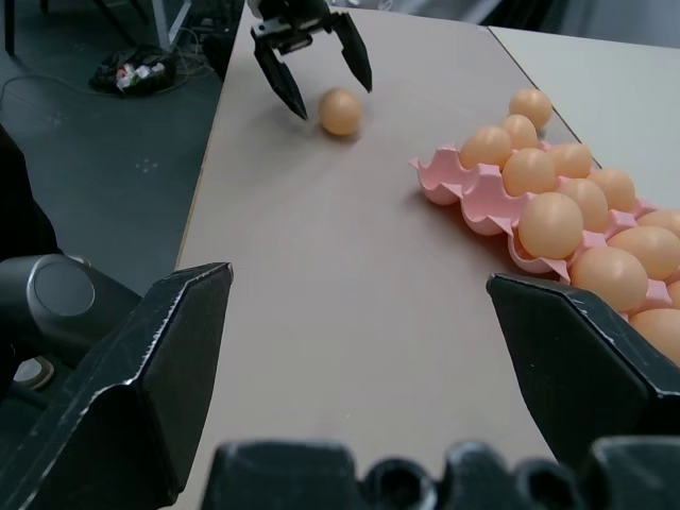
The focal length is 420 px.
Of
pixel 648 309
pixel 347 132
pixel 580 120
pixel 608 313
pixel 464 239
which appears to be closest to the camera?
pixel 608 313

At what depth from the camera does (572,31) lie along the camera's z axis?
1.000 m

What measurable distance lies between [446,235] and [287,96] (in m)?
0.194

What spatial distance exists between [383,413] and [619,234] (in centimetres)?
21.1

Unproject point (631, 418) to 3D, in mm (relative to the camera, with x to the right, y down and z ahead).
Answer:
(43, 24, 60)

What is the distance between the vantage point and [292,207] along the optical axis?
322 mm

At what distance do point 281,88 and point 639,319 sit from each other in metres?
0.329

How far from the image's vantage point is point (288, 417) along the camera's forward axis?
21.1 cm

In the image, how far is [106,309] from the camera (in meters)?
0.397

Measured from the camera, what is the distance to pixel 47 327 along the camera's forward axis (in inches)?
14.16

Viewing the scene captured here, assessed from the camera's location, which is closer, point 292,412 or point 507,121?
point 292,412

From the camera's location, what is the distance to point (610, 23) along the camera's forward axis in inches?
35.32

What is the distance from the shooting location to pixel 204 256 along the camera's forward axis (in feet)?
0.908

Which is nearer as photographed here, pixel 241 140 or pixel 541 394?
pixel 541 394

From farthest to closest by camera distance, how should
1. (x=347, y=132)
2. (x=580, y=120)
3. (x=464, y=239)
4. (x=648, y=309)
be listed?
(x=580, y=120)
(x=347, y=132)
(x=464, y=239)
(x=648, y=309)

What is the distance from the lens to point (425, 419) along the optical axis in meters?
0.220

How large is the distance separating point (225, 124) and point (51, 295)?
0.714 feet

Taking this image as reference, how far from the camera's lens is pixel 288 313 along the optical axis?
0.254 metres

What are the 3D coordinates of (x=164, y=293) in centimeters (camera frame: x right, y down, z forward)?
(-3.0, 0.7, 7.2)

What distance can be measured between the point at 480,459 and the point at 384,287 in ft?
0.747

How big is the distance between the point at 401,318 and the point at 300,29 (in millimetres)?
285

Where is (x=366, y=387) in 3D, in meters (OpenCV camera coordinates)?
(0.016, 0.073, 0.228)

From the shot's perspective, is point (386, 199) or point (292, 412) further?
point (386, 199)
